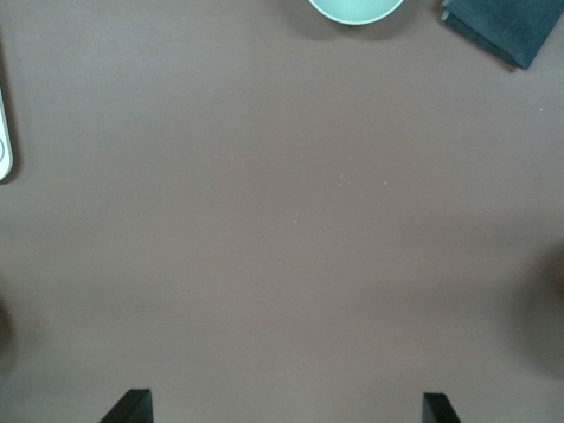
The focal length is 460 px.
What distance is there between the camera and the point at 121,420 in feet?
0.42

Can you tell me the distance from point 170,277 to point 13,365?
26.2 centimetres

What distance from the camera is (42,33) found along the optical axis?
1.794 ft

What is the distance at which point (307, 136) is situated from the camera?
0.54m

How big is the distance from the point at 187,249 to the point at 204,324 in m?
0.10

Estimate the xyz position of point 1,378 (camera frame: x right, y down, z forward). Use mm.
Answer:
(-386, 231, 651)

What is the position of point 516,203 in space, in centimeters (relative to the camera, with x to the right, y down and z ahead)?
(28.3, -1.0, 53.2)

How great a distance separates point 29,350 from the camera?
63.7 cm

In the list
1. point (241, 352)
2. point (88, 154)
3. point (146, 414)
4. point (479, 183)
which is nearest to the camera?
point (146, 414)

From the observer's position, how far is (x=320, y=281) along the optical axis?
1.891 feet

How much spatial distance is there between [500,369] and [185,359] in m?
0.42

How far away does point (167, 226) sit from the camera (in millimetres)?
581

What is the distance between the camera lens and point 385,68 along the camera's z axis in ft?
1.69

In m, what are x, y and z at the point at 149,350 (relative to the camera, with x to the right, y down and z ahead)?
(-0.176, 0.186, 0.620)

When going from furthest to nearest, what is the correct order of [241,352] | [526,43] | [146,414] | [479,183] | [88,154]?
[241,352]
[88,154]
[479,183]
[526,43]
[146,414]

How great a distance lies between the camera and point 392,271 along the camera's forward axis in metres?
0.56

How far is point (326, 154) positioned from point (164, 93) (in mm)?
199

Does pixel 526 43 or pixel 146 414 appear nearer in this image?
pixel 146 414

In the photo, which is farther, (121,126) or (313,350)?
(313,350)

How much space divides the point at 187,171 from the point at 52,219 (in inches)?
7.26

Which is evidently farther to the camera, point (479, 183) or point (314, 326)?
point (314, 326)

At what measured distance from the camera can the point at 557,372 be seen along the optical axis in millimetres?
571

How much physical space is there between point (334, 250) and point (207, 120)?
21.6 cm
